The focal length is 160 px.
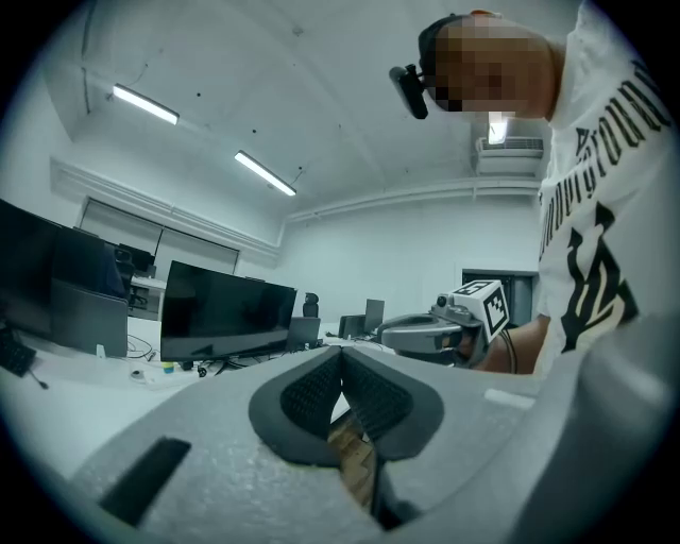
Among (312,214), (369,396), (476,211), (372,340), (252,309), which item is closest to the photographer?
(369,396)

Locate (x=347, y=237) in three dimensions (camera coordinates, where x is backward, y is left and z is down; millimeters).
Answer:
(-3188, -164, -655)

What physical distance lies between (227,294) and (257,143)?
3076 millimetres

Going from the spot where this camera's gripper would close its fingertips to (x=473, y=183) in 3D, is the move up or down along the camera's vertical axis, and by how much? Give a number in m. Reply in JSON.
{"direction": "up", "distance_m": 1.260}

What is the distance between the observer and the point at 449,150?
73.23 inches

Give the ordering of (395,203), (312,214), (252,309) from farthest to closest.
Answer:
(312,214)
(395,203)
(252,309)

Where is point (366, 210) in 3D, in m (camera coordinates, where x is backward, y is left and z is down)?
(-3.117, -0.530, -1.198)

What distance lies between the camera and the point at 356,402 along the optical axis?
0.274ft

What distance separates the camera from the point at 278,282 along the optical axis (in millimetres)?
4032

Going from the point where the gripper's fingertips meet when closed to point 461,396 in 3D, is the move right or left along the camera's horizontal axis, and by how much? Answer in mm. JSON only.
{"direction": "right", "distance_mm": 36}

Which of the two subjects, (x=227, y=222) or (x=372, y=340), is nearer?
(x=372, y=340)

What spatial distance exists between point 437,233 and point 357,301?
1.76 m

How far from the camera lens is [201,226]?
264.2 cm

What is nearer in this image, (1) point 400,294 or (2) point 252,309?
(2) point 252,309

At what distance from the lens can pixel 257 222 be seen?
357.9 cm

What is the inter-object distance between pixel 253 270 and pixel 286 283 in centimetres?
95.0

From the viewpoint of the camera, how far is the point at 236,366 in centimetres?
65.0

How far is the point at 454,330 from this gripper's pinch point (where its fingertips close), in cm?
14.2

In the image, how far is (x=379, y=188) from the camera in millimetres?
3095

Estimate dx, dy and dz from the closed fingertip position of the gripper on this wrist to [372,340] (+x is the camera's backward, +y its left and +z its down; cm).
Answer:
(-156.5, -35.3, 73.3)

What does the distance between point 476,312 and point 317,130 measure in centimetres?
295.4

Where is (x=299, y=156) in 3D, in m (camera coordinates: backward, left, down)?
(-2.566, 0.754, -2.101)

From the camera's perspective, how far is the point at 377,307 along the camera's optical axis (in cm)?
205.3

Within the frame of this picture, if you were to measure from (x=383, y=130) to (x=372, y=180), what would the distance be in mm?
1080

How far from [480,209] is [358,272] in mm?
2334

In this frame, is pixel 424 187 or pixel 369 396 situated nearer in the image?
pixel 369 396

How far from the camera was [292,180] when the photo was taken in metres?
3.18
